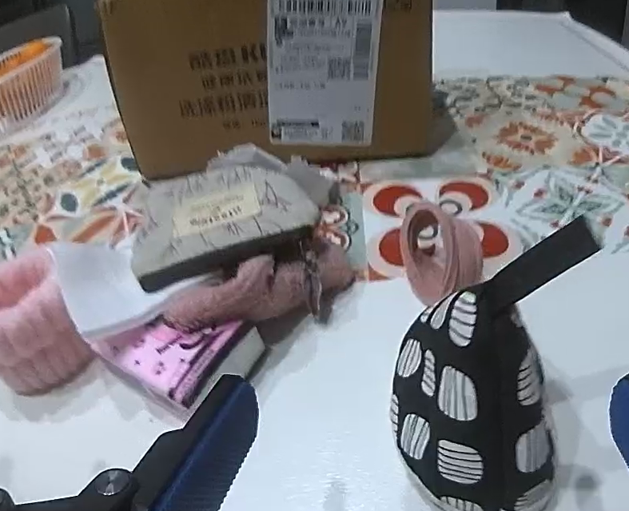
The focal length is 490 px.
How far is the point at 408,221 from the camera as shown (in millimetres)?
254

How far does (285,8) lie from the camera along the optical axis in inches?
11.38

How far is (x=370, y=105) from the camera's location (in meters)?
0.33

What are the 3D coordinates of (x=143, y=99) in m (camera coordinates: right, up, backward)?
(-0.131, 0.111, -0.338)

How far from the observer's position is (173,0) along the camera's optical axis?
28.9 centimetres

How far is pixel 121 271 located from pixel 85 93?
488 millimetres

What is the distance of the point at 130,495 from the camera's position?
74 mm

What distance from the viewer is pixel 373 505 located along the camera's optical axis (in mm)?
175

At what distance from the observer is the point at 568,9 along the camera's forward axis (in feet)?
9.69

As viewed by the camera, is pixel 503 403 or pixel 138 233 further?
pixel 138 233

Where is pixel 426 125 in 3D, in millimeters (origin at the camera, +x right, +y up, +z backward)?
(78, 94, -339)

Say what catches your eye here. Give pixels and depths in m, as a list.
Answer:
- black-and-white patterned mitt (469, 402): 0.141 m
- cardboard box (273, 66): 0.316 m

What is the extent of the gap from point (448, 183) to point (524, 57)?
30.4cm

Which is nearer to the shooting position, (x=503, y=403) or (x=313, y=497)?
(x=503, y=403)

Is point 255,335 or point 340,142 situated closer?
point 255,335

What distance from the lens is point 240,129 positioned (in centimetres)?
35.1

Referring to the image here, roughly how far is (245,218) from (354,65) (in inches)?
5.35

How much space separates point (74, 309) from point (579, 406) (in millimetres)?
235
